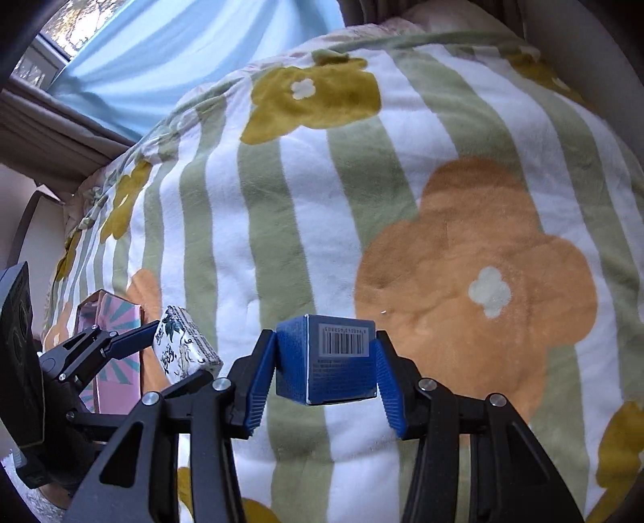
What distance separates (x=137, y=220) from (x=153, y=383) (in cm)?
37.1

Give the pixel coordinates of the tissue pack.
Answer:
(187, 348)

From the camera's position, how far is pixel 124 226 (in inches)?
18.52

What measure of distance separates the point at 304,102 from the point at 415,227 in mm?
281

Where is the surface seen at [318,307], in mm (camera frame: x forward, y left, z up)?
(274, 3, -40)

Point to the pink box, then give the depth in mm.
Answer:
(115,318), 313 mm

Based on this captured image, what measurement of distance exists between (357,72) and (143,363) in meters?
0.630

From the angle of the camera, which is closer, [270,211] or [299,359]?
[299,359]

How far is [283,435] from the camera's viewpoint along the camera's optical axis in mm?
234

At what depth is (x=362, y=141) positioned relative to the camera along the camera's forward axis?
0.272 metres

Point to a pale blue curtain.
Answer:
[169,52]

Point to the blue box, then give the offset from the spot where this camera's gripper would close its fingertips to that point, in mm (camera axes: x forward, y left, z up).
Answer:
[330, 366], offset (-30, -3, -4)

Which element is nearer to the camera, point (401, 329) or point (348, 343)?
point (348, 343)

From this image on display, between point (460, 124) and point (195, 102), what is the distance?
0.616 metres

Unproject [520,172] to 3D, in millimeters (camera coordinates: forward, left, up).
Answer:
(199, -231, 116)

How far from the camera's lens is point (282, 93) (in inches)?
14.24

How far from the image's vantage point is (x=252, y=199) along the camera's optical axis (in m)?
0.336

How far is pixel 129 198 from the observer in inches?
19.79

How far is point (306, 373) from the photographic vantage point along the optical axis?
94mm

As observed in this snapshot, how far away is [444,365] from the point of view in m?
0.199

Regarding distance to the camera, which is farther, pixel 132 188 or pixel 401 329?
pixel 132 188
